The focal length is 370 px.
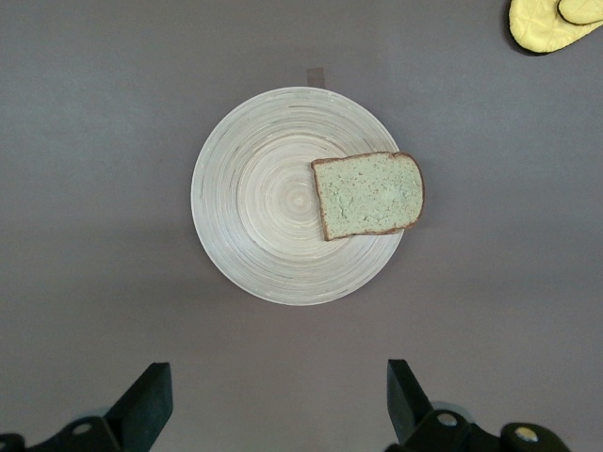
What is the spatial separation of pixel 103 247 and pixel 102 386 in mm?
238

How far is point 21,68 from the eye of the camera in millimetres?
510

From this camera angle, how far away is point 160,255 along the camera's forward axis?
0.562m

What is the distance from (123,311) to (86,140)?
26.6 cm

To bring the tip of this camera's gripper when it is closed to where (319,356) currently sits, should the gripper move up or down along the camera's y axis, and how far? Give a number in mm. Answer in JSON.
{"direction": "down", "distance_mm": 142}

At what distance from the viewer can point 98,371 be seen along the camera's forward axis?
0.595 m

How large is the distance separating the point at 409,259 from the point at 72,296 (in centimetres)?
53.1

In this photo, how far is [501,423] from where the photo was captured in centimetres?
60.7

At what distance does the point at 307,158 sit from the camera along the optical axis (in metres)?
0.523

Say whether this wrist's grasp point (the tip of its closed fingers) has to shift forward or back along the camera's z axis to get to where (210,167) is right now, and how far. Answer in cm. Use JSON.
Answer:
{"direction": "forward", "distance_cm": 34.1}

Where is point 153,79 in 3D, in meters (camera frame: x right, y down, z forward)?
(-0.214, -0.214, 0.514)

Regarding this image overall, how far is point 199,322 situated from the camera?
58.1 cm

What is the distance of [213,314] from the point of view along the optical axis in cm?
57.9

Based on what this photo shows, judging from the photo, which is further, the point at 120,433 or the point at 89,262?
the point at 89,262

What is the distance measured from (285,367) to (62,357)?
1.193 ft

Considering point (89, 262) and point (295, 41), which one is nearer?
point (295, 41)

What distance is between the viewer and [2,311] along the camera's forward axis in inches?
22.69

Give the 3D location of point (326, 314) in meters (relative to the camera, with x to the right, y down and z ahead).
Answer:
(0.035, 0.133, 0.579)

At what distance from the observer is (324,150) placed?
1.695 ft

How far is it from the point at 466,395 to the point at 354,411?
187 mm

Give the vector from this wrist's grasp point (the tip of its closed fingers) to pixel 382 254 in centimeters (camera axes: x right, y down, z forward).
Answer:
(12.2, -2.7, 35.7)

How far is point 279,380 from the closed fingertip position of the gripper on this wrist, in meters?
0.473

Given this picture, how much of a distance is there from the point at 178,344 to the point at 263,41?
47.7 centimetres

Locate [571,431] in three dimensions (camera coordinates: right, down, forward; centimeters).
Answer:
(44.7, 33.8, 60.8)

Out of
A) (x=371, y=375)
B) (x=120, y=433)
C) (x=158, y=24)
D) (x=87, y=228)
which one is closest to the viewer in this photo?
(x=120, y=433)

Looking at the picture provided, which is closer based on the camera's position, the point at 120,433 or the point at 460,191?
the point at 120,433

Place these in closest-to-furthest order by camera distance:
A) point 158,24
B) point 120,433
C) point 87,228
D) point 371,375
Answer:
point 120,433 → point 158,24 → point 87,228 → point 371,375
